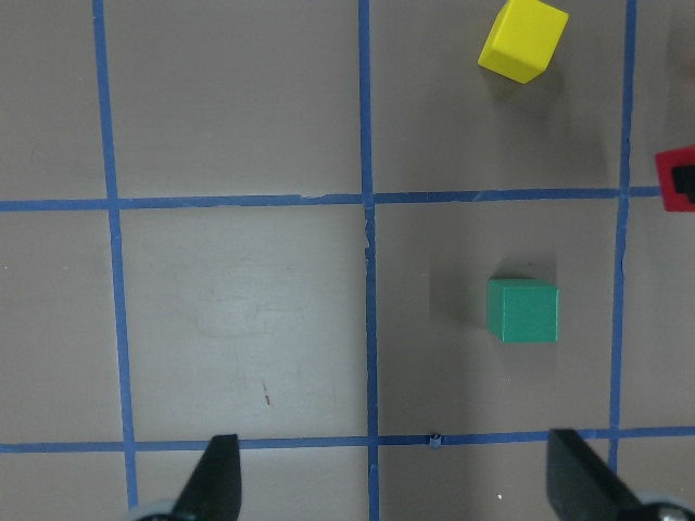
Figure out whether the red block near (677, 181) lies left or right of the hand.
right
Approach-axis distance from fingertips to the red block near (677, 181), please.
24.5 cm
From the camera's perspective on the wrist, up or down to point at the red block near (677, 181)?
up
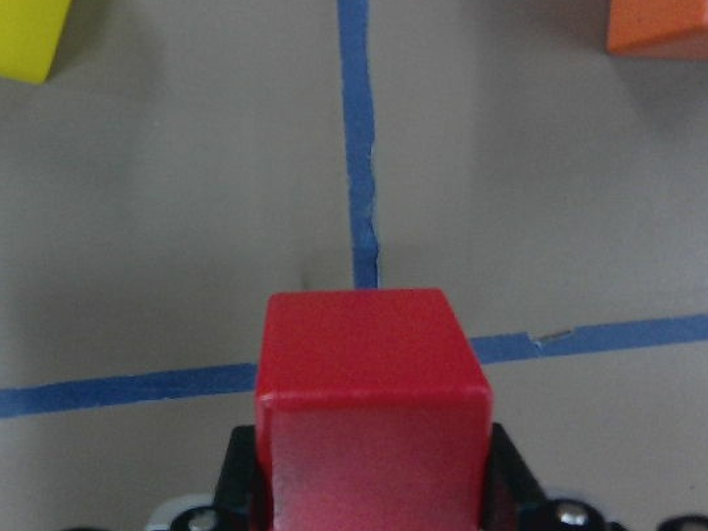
From the camera's perspective on the wrist, up or down to point at the red block near (374, 391)?
up
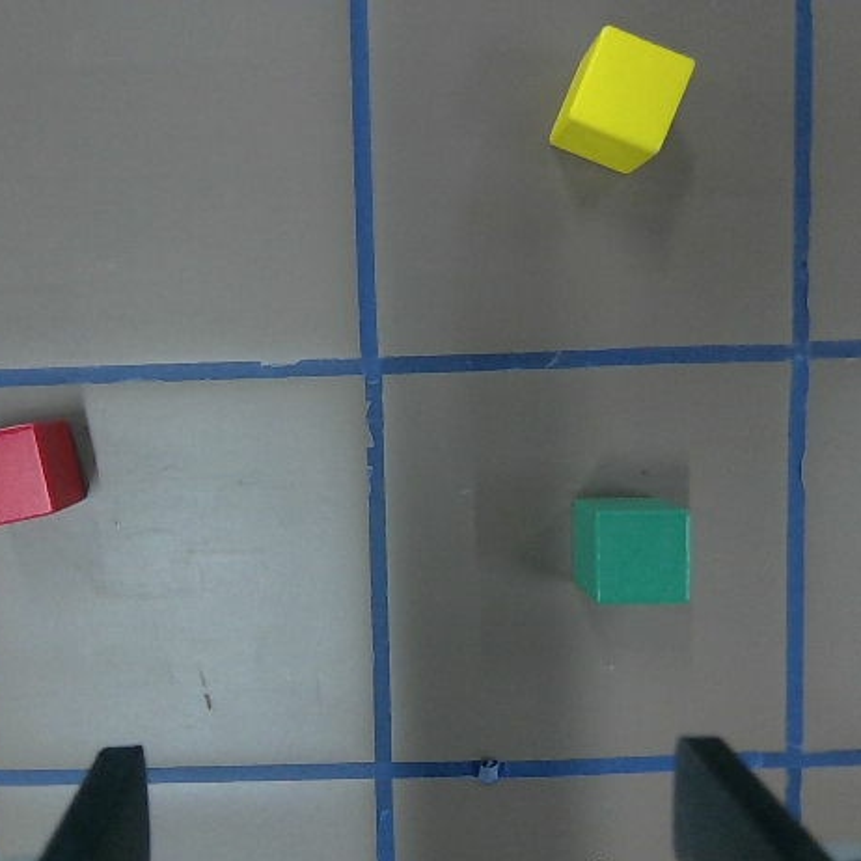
From the camera's perspective on the wrist, up or down to point at the red block near (19, 474)?
up
